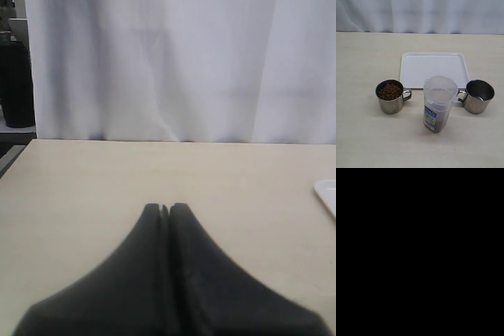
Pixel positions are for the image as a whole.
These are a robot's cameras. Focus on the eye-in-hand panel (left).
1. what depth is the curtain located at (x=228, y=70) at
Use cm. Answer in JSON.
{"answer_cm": 62}
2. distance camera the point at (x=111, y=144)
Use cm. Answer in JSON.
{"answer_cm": 68}
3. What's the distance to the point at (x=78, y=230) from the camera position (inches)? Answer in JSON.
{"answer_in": 18}
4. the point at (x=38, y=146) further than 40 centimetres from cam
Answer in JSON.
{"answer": true}
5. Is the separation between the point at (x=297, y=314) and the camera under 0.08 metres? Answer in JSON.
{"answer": true}
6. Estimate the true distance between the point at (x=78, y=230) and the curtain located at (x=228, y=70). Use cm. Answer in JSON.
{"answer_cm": 38}
